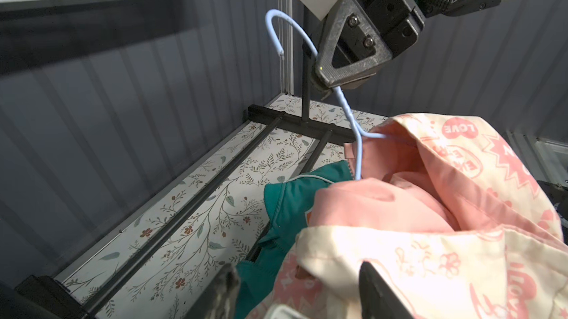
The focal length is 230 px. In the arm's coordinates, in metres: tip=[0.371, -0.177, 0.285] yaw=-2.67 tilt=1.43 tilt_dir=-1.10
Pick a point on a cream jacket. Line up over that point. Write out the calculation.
Cream jacket: pixel (427, 258)
Where the gripper would land: below the picture
Gap right in the picture ≈ 0.074 m
Gap up in the picture ≈ 0.023 m
Picture right, in the arm's axes = (cos(yaw), sin(yaw)) = (cos(-2.67), sin(-2.67)) = (-0.891, -0.454)
Picture up, in the arm's axes = (-sin(yaw), cos(yaw)) = (0.454, -0.891)
Move = gap right * picture right + gap up * picture up = 0.074 * (-0.891, -0.454) + 0.023 * (0.454, -0.891) = (-0.055, -0.054) m
Goal = tip + move = (0.371, -0.177) + (-0.055, -0.054) = (0.316, -0.231) m
Length of the move = sqrt((-0.055)^2 + (-0.054)^2) = 0.077 m
Lined up already (within 0.02 m)? 0.077 >= 0.02, so no
